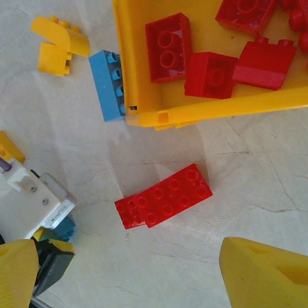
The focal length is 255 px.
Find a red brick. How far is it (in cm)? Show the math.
Location: (164, 195)
Endpoints: (140, 213), (204, 178)
Apparent size = sqrt((204 - 140)^2 + (213 - 178)^2) = 73 px
Physical size ≈ 6.3 cm
Depth = focal length * physical size / apparent size = 255 * 6.3 / 73 = 22.0 cm
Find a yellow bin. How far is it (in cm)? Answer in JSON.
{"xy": [230, 107], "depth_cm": 14.1}
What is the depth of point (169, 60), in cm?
21.3
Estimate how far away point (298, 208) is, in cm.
19.7
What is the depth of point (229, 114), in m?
0.142
